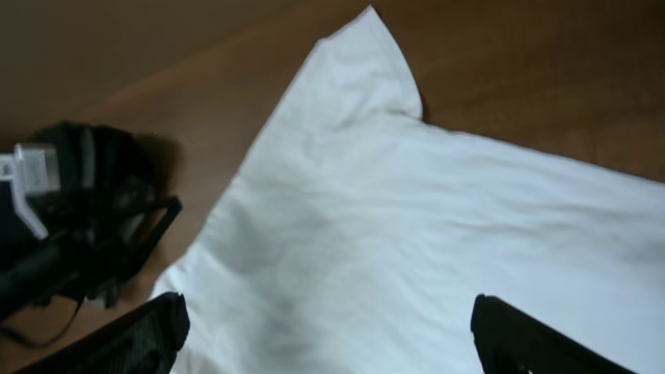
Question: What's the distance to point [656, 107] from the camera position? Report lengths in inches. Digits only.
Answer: 11.5

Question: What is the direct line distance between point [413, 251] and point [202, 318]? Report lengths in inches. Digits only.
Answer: 11.9

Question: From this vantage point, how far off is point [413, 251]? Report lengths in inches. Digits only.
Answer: 14.0

